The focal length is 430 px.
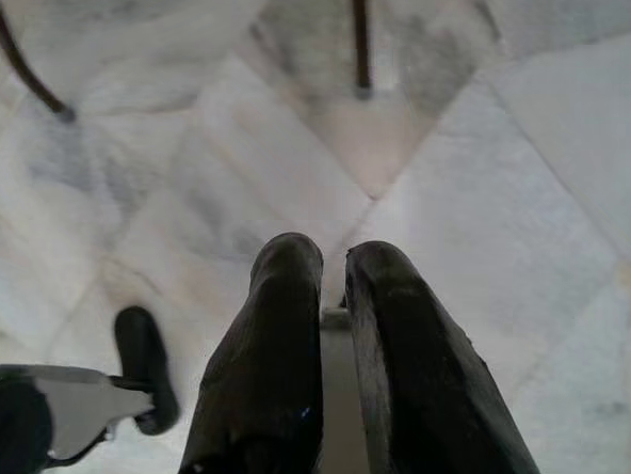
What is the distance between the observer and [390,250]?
0.293 feet

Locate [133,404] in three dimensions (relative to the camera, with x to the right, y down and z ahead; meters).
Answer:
(-0.240, 0.220, 0.556)

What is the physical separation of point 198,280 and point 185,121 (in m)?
0.246

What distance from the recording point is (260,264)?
0.286 ft

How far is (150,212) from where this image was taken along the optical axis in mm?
658

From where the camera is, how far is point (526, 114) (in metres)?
0.624

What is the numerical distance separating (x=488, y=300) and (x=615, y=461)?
0.996 ft

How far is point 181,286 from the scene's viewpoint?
0.660 meters

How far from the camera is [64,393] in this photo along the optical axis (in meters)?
0.414

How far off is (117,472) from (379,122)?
0.692m

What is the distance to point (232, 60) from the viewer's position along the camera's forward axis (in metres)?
0.642

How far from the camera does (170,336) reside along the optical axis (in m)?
0.665

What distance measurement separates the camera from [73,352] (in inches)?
26.50

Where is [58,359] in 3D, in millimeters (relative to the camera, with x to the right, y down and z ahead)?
(-415, 197, 675)

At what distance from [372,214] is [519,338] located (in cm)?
28.6

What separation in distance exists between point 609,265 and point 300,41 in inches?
22.18

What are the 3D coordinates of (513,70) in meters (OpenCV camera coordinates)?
(0.289, -0.242, 0.623)

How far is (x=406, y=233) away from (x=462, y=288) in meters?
0.116
